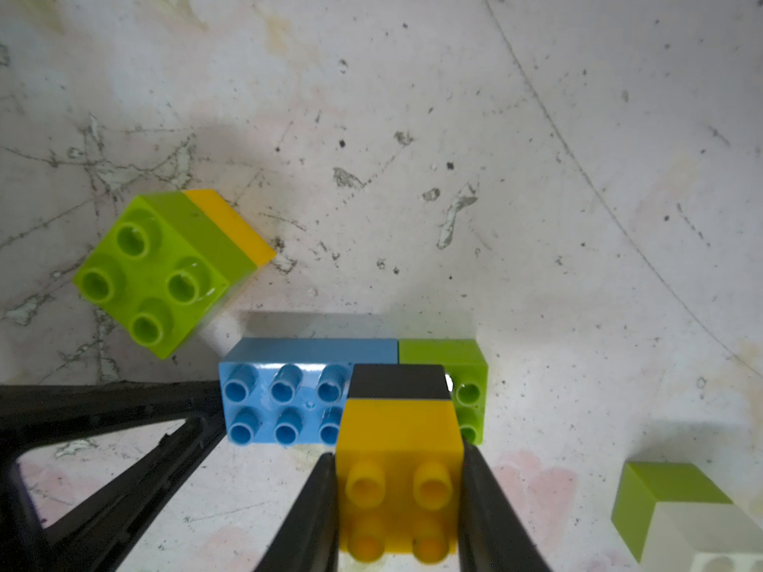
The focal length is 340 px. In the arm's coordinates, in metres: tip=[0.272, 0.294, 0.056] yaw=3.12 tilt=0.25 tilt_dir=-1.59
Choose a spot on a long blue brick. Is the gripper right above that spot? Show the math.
Long blue brick: pixel (291, 393)
Spot straight below the gripper: (395, 471)
Error right in the picture ~ -0.037 m
Error up in the picture ~ 0.006 m
Picture right, in the arm's axes = (cos(yaw), sin(yaw)) = (cos(3.12), sin(3.12)) = (-1.000, 0.022)
Picture up, in the arm's axes = (-sin(yaw), cos(yaw)) = (-0.022, -1.000)
Move = error right * picture right + error up * picture up = -0.037 * (-1.000, 0.022) + 0.006 * (-0.022, -1.000) = (0.037, -0.007) m
New position = tip + move = (0.272, 0.294) + (0.037, -0.007) = (0.309, 0.287) m
Distance to move = sqrt(0.037**2 + (-0.007)**2) = 0.038 m
Lined up (within 0.02 m)? 0.038 >= 0.02, so no
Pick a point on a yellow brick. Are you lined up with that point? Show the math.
Yellow brick: pixel (401, 434)
Spot straight below the gripper: (395, 471)
Error right in the picture ~ 0.001 m
Error up in the picture ~ 0.015 m
Picture right, in the arm's axes = (cos(yaw), sin(yaw)) = (cos(3.12), sin(3.12)) = (-1.000, 0.022)
Picture up, in the arm's axes = (-sin(yaw), cos(yaw)) = (-0.022, -1.000)
Move = error right * picture right + error up * picture up = 0.001 * (-1.000, 0.022) + 0.015 * (-0.022, -1.000) = (-0.001, -0.015) m
New position = tip + move = (0.272, 0.294) + (-0.001, -0.015) = (0.271, 0.279) m
Distance to move = sqrt((-0.001)**2 + (-0.015)**2) = 0.015 m
Lined up (within 0.02 m)? 0.015 < 0.02, so yes
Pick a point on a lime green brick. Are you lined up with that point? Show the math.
Lime green brick: pixel (468, 378)
Spot straight below the gripper: (395, 471)
Error right in the picture ~ 0.026 m
Error up in the picture ~ 0.013 m
Picture right, in the arm's axes = (cos(yaw), sin(yaw)) = (cos(3.12), sin(3.12)) = (-1.000, 0.022)
Picture up, in the arm's axes = (-sin(yaw), cos(yaw)) = (-0.022, -1.000)
Move = error right * picture right + error up * picture up = 0.026 * (-1.000, 0.022) + 0.013 * (-0.022, -1.000) = (-0.026, -0.012) m
New position = tip + move = (0.272, 0.294) + (-0.026, -0.012) = (0.246, 0.282) m
Distance to move = sqrt((-0.026)**2 + (-0.012)**2) = 0.029 m
Lined up (within 0.02 m)? 0.029 >= 0.02, so no
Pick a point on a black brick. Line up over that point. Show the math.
Black brick: pixel (397, 382)
Spot straight below the gripper: (395, 471)
Error right in the picture ~ 0.001 m
Error up in the picture ~ 0.018 m
Picture right, in the arm's axes = (cos(yaw), sin(yaw)) = (cos(3.12), sin(3.12)) = (-1.000, 0.022)
Picture up, in the arm's axes = (-sin(yaw), cos(yaw)) = (-0.022, -1.000)
Move = error right * picture right + error up * picture up = 0.001 * (-1.000, 0.022) + 0.018 * (-0.022, -1.000) = (-0.001, -0.018) m
New position = tip + move = (0.272, 0.294) + (-0.001, -0.018) = (0.271, 0.276) m
Distance to move = sqrt((-0.001)**2 + (-0.018)**2) = 0.018 m
Lined up before moving (within 0.02 m)? 0.018 < 0.02, so yes
